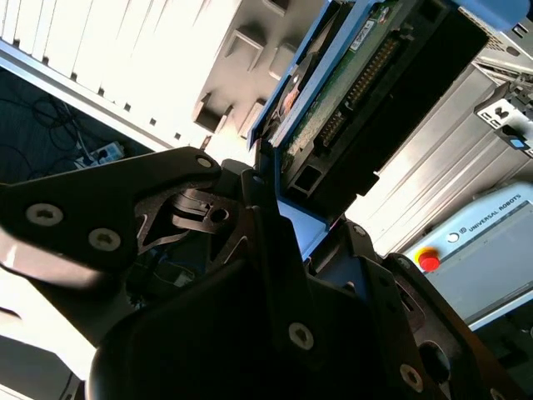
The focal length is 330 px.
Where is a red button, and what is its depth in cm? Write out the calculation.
Location: (428, 260)
Endpoints: (418, 261), (439, 261)
Size in pixels = 439 - 418 = 21 px
Actual size ~ 3.0 cm
Depth = focal length * actual size / size in pixels = 330 * 3.0 / 21 = 47.1 cm
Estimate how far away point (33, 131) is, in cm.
137.6
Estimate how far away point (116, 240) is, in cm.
7.1
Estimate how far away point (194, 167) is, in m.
0.106
